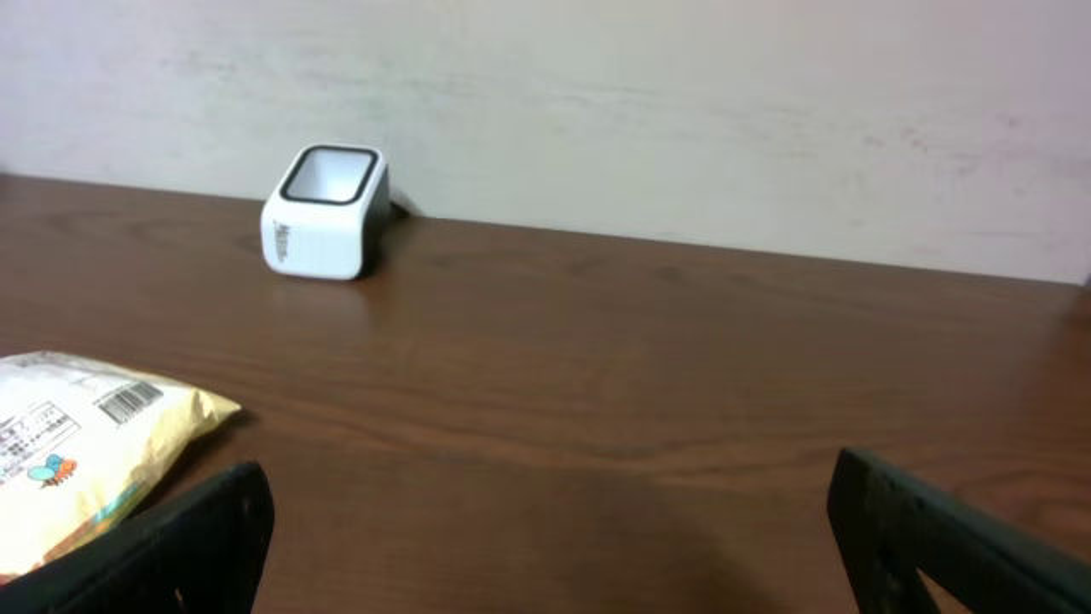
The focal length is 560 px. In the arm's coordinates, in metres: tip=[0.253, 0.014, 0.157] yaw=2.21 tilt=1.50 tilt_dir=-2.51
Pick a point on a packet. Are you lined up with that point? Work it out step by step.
Packet: at (86, 428)
Where the gripper would land, going straight down: below the picture
Gap right in the picture: about -0.209 m
Gap up in the picture: about 0.131 m
Picture right, in the arm's axes = (cos(yaw), sin(yaw)) = (cos(2.21), sin(2.21)) = (-0.597, 0.803)
Picture up, in the arm's axes = (-sin(yaw), cos(yaw)) = (-0.803, -0.597)
Move = gap right * picture right + gap up * picture up = -0.209 * (-0.597, 0.803) + 0.131 * (-0.803, -0.597) = (0.020, -0.246) m
Target = tip + move = (0.253, 0.014) + (0.020, -0.246) = (0.273, -0.232) m
Distance to move = sqrt(0.020^2 + (-0.246)^2) = 0.247 m
Lined up (within 0.02 m)? 0.247 >= 0.02, so no
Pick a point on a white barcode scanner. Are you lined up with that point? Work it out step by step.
White barcode scanner: at (326, 212)
Where the gripper would land, going straight down: below the picture
Gap right in the picture: about -0.171 m
Gap up in the picture: about 0.363 m
Picture right, in the arm's axes = (cos(yaw), sin(yaw)) = (cos(2.21), sin(2.21)) = (-0.597, 0.803)
Picture up, in the arm's axes = (-sin(yaw), cos(yaw)) = (-0.803, -0.597)
Move = gap right * picture right + gap up * picture up = -0.171 * (-0.597, 0.803) + 0.363 * (-0.803, -0.597) = (-0.189, -0.354) m
Target = tip + move = (0.253, 0.014) + (-0.189, -0.354) = (0.064, -0.340) m
Distance to move = sqrt((-0.189)^2 + (-0.354)^2) = 0.401 m
Lined up (within 0.02 m)? 0.401 >= 0.02, so no
